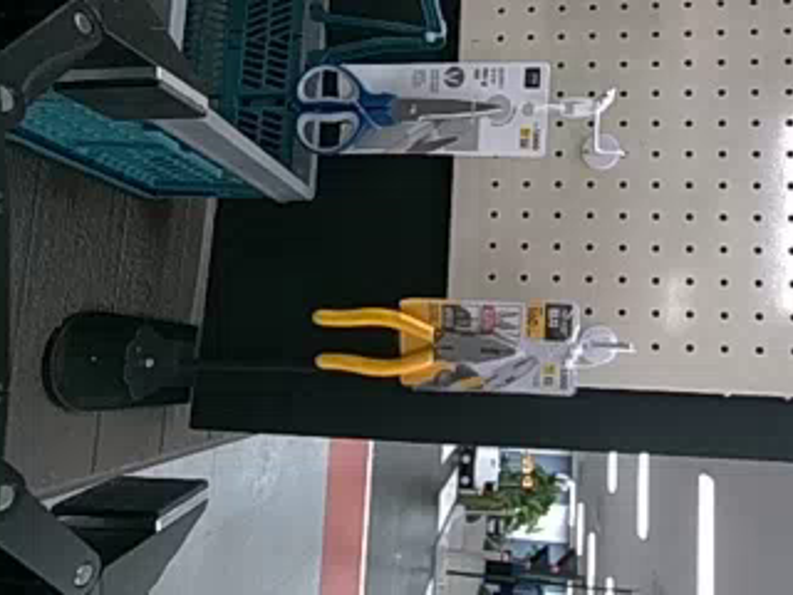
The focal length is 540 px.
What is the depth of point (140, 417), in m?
0.483
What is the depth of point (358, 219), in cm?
54.1
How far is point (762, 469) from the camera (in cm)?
250.3
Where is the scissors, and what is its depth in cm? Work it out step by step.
Location: (348, 110)
Endpoints: (301, 109), (501, 109)
Span in pixels = 501 - 301 = 200 px
Real span ~ 16.4 cm
Distance from the camera = focal length * real span / span in pixels = 540 * 16.4 / 200 = 44.3 cm
